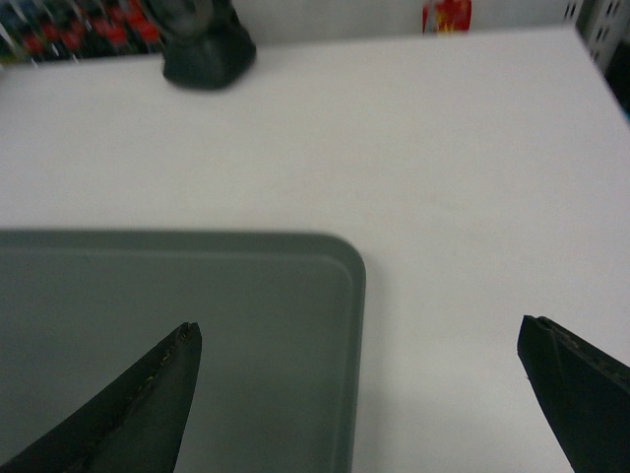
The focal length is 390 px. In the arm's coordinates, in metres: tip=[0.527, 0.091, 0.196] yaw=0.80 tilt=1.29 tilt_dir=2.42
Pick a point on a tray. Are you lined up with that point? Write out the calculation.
Tray: at (263, 359)
Where the gripper would land, going straight down: (377, 461)
Offset right in the image ≈ -0.063 m
Offset up in the image ≈ 0.053 m
Image right, in the arm's axes = (cos(yaw), sin(yaw)) = (cos(0.80), sin(0.80)) = (0.697, 0.717)
Image up, in the arm's axes = (-sin(yaw), cos(yaw)) = (-0.717, 0.697)
Move = offset right × image right + offset up × image up = -0.063 × (0.697, 0.717) + 0.053 × (-0.717, 0.697) = (-0.082, -0.008) m
Target = tip + move = (0.527, 0.091) + (-0.082, -0.008) = (0.445, 0.083) m
Length of the move = √((-0.082)² + (-0.008)²) = 0.082 m
Lined up (within 0.02 m)? 0.082 ≥ 0.02, so no
